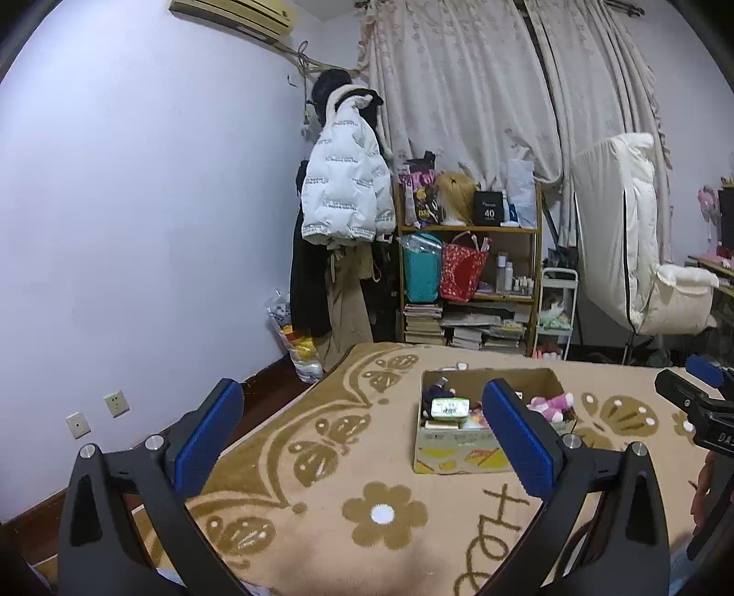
> Between point column 261, row 336 and point column 200, row 481, what's the distance, in cm? Format: JSON
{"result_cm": 138}
> Distance from point column 242, row 295 to point column 409, row 150, in cm? Format: JSON
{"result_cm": 113}
> Could you figure out which of point column 242, row 295 and point column 200, row 481 is farther away? Format: JSON
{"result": "point column 242, row 295"}
> is the camera less than 61 cm away from point column 520, row 130
Format: JSON
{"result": false}
> Let me know the depth of point column 409, row 150. (Unit: cm) Format: JSON
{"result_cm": 136}
> is point column 264, row 202 closer than 200 cm to the camera
Format: JSON
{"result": true}
